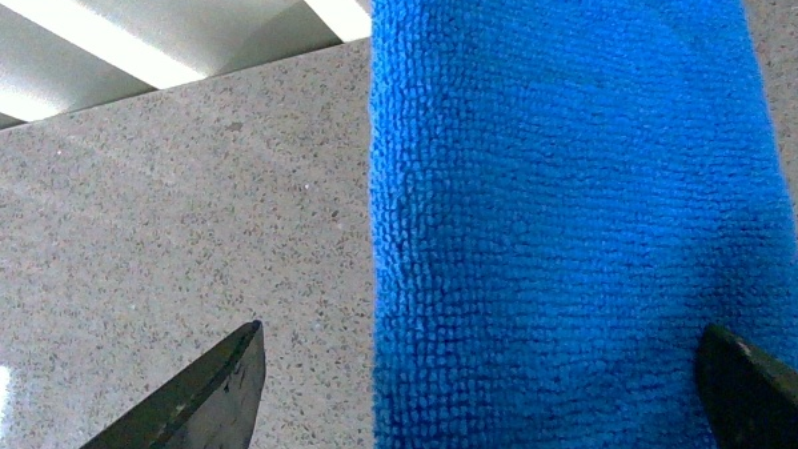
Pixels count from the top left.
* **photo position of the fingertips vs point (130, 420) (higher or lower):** higher
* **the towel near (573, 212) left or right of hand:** right
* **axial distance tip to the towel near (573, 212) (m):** 0.012
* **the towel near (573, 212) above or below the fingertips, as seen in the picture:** above
